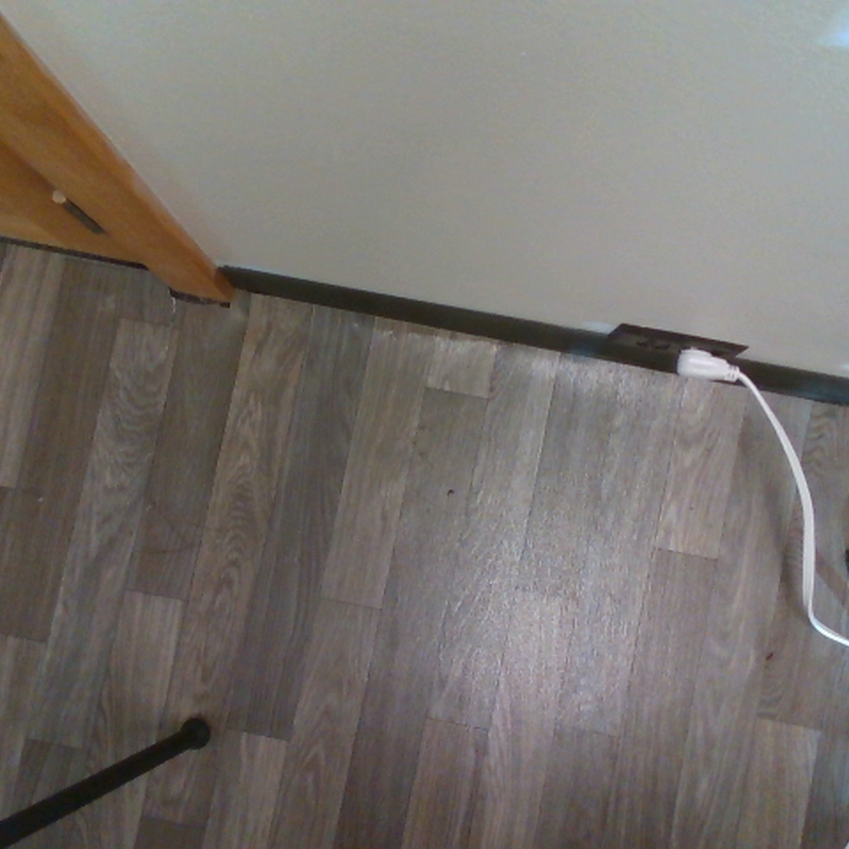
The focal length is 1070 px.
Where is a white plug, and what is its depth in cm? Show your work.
Position in the image: (699, 363)
Edge pixels: (677, 361), (738, 369)
Span in pixels = sqrt((738 - 677)^2 + (369 - 361)^2) = 62 px
Physical span ≈ 7.3 cm
Depth = focal length * physical span / span in pixels = 1070 * 7.3 / 62 = 126.0 cm
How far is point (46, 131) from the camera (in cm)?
72.6
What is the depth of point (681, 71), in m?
0.507
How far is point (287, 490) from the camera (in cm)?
130.4
